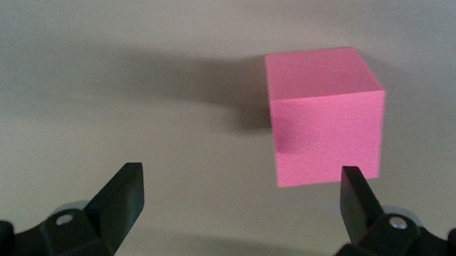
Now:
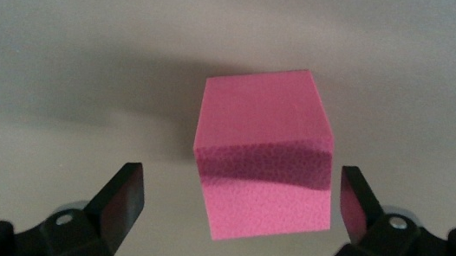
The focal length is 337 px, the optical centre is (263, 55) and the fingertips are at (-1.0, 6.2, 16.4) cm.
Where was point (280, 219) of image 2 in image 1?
[338, 166]
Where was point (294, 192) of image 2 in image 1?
[350, 141]
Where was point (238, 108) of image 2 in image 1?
[300, 74]
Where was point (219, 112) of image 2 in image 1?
[285, 77]
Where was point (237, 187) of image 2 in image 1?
[303, 137]
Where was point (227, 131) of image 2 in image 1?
[296, 90]
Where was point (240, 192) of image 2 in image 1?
[305, 141]
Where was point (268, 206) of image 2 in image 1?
[327, 154]
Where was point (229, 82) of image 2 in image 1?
[286, 57]
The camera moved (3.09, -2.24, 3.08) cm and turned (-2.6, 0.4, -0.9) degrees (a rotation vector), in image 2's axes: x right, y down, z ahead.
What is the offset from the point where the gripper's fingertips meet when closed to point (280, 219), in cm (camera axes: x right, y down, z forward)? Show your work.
Match in image 1: (338, 166)
Lens distortion: small
Without the rotation = (338, 166) rotated by (2.6, -0.4, 0.9) degrees = (333, 150)
Parallax in y = 150 - 219 = -69 px
Pixels from centre = 150 - 55 = 95 px
Depth = (focal length · move down - pixels from centre · move ahead) / parallax = (337 · (-2.24) - 95 · 3.08) / (-69) = (-754.88 - 292.6) / (-69) = -1047.48 / (-69) = 15.2 cm
Right of the camera = (x - centre x) · depth / focal length = (280 - 263) · 15.2 / 337 = 0.8 cm
Down from the camera = (y - centre y) · depth / focal length = (219 - 55) · 15.2 / 337 = 7.4 cm
From the fingertips = (right, down, depth) - fingertips = (0.8, 7.4, 15.2) - (-1.0, 6.2, 16.4) = (1.8, 1.2, -1.2) cm
Between the fingers? maybe
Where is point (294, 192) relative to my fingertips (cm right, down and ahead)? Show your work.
Match in image 1: (350, 141)
Lens distortion: small
Without the rotation = (350, 141) rotated by (2.6, -0.4, 0.9) degrees = (345, 126)
Parallax in y = 126 - 192 = -66 px
Pixels from centre = 126 - 55 = 71 px
Depth = (focal length · move down - pixels from centre · move ahead) / parallax = (337 · (-2.24) - 71 · 3.08) / (-66) = (-754.88 - 218.68) / (-66) = -973.56 / (-66) = 14.8 cm
Right of the camera = (x - centre x) · depth / focal length = (294 - 263) · 14.8 / 337 = 1.4 cm
Down from the camera = (y - centre y) · depth / focal length = (192 - 55) · 14.8 / 337 = 6.0 cm
From the fingertips = (right, down, depth) - fingertips = (1.4, 6.0, 14.8) - (-1.0, 6.2, 16.4) = (2.4, -0.2, -1.6) cm
Between the fingers? maybe
